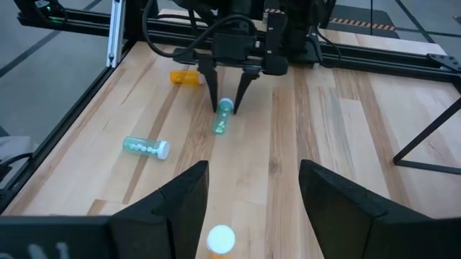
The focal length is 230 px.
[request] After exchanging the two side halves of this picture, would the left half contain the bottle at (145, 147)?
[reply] No.
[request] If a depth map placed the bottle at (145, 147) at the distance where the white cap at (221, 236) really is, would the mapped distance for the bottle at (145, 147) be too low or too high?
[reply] Too low.
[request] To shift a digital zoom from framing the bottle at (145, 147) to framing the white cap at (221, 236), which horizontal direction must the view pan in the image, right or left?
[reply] Right.
